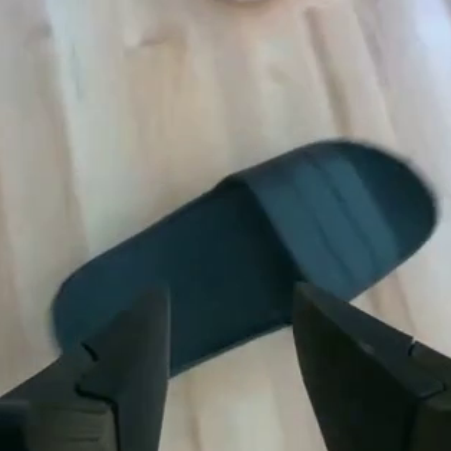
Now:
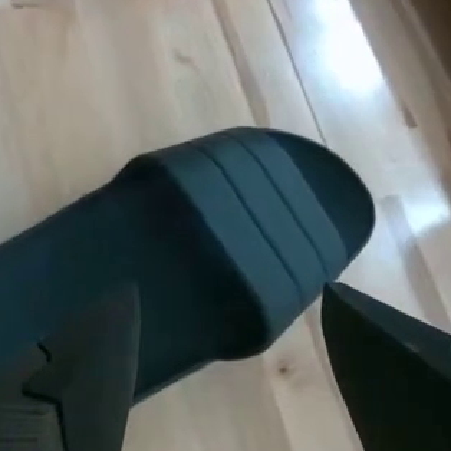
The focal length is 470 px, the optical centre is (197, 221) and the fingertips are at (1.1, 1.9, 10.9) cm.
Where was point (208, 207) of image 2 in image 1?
[279, 217]
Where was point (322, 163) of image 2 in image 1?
[387, 172]
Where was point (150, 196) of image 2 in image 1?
[238, 204]
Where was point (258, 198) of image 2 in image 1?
[321, 207]
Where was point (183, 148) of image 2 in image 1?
[263, 167]
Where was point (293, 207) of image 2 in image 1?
[352, 214]
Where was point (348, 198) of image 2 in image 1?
[411, 202]
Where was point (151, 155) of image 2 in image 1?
[238, 175]
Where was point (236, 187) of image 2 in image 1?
[303, 199]
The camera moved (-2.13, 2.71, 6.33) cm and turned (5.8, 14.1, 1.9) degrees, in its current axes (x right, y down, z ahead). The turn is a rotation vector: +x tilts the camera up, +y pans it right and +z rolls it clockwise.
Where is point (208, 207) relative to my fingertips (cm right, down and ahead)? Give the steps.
In image 1: (279, 217)
Lens distortion: small
Corrected for the turn = (279, 217) rotated by (-5.8, -14.1, -1.9) degrees = (163, 264)
Shift in y = 264 - 207 = 57 px
Pixels from centre = 264 - 221 = 43 px
Depth = (focal length · move down - pixels from centre · move ahead) / shift = (470 · 2.71 - 43 · 6.33) / 57 = (1273.7 - 272.19) / 57 = 1001.51 / 57 = 17.6 cm
Right of the camera = (x - centre x) · depth / focal length = (208 - 197) · 17.6 / 470 = 0.4 cm
Down from the camera = (y - centre y) · depth / focal length = (207 - 221) · 17.6 / 470 = -0.5 cm
Offset = (right, down, depth) - fingertips = (0.4, -0.5, 17.6) - (1.1, 1.9, 10.9) = (-0.7, -2.4, 6.7) cm
Would closing now pinch that exact spot? no
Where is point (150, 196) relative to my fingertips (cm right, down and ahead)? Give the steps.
In image 1: (238, 204)
Lens distortion: small
Corrected for the turn = (238, 204) rotated by (-5.8, -14.1, -1.9) degrees = (122, 253)
Shift in y = 253 - 196 = 57 px
Pixels from centre = 253 - 221 = 32 px
Depth = (focal length · move down - pixels from centre · move ahead) / shift = (470 · 2.71 - 32 · 6.33) / 57 = (1273.7 - 202.56) / 57 = 1071.14 / 57 = 18.8 cm
Right of the camera = (x - centre x) · depth / focal length = (150 - 197) · 18.8 / 470 = -1.9 cm
Down from the camera = (y - centre y) · depth / focal length = (196 - 221) · 18.8 / 470 = -1.0 cm
Offset = (right, down, depth) - fingertips = (-1.9, -1.0, 18.8) - (1.1, 1.9, 10.9) = (-3.0, -2.9, 7.9) cm
Would closing now pinch that exact spot? no
